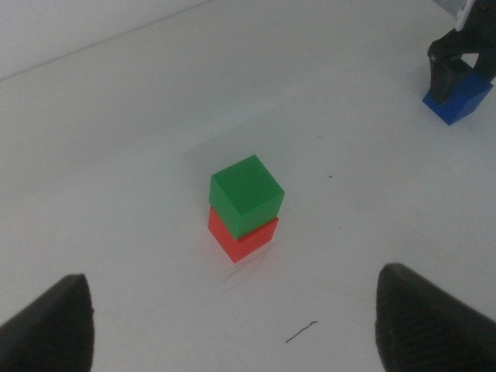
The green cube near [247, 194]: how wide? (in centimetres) 6.4 centimetres or so.
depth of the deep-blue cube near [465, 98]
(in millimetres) The camera is 573 millimetres from the deep-blue cube near [465, 98].
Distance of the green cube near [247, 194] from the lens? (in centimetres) Roughly 41.6 centimetres.
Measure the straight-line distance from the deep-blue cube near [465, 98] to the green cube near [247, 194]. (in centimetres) I get 33.5 centimetres.
